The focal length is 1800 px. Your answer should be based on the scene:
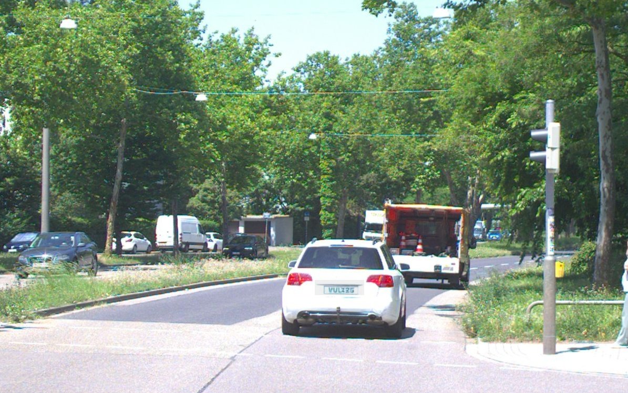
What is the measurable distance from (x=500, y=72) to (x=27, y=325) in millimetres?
24771

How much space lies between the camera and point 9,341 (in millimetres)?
22534

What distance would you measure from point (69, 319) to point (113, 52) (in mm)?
38900

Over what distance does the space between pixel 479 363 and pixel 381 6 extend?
15.4 meters

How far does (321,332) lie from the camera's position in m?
26.7

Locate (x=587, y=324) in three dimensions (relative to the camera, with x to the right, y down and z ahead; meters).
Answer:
(3.86, 1.79, 25.34)

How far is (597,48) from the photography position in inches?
1767

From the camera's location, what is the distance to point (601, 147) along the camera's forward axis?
46888 millimetres

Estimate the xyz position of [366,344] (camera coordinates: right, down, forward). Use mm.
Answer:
(705, 1976, 24233)

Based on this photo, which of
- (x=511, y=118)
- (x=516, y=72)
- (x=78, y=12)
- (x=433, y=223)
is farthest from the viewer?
(x=78, y=12)

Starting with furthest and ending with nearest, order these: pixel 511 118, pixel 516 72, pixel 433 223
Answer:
pixel 433 223 > pixel 511 118 > pixel 516 72

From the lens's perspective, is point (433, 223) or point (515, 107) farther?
point (433, 223)

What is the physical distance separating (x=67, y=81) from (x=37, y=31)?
6.92 metres

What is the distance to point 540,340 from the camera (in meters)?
25.2

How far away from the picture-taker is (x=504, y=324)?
2610 centimetres

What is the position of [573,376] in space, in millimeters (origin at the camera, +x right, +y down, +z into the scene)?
(2910, 2005, 20221)

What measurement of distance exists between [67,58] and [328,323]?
42.0m

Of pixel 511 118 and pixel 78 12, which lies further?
pixel 78 12

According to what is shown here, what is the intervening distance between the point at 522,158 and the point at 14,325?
25150mm

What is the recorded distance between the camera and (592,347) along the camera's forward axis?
2404 cm

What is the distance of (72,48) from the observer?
218 feet

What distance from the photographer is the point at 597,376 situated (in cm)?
2026
